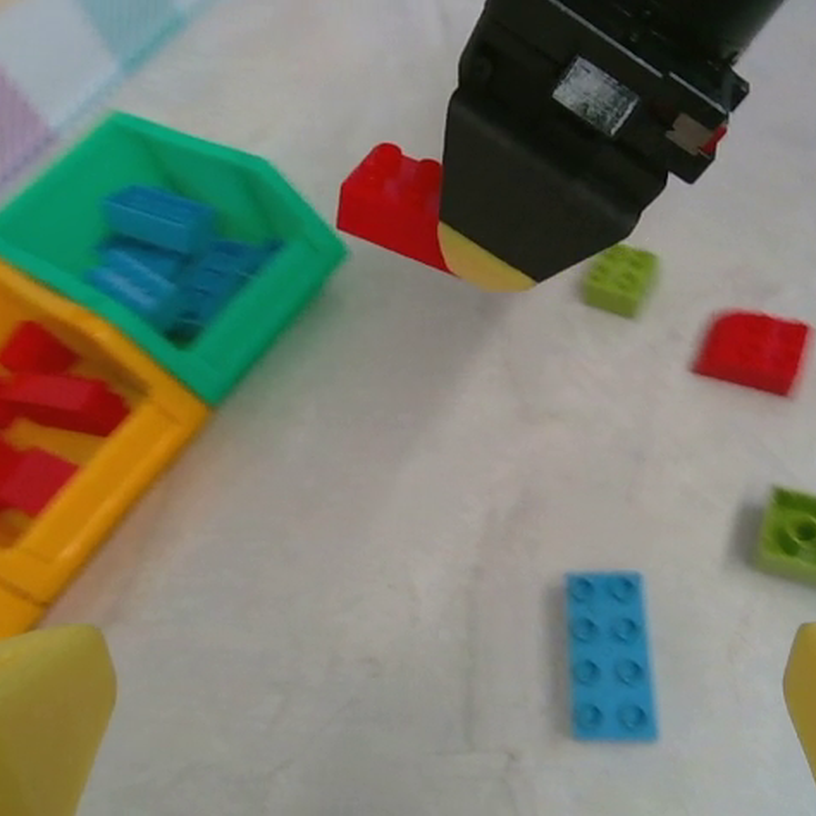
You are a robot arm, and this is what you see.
Question: Seen in this image, does the gripper lie right or left of the blue brick located at (x=610, y=655)?
Options: left | right
Answer: left

Question: Taking the small lime brick located at (x=620, y=279) as the fixed target, in which direction, right or left, must the green bin located at (x=272, y=326) travel within the frame?
Options: right | left
Answer: right

Question: Getting the red square brick located at (x=753, y=352) to the blue brick located at (x=610, y=655) means moving it which way on screen, right or left?
Options: left | right
Answer: left

